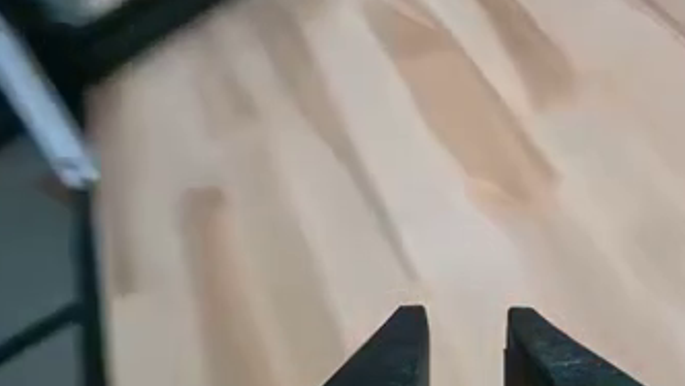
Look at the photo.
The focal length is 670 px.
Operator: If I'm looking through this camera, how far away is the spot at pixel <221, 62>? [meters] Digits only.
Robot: 0.533
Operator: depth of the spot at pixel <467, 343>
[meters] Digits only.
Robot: 0.302
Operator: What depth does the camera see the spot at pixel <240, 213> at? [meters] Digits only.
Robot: 0.424
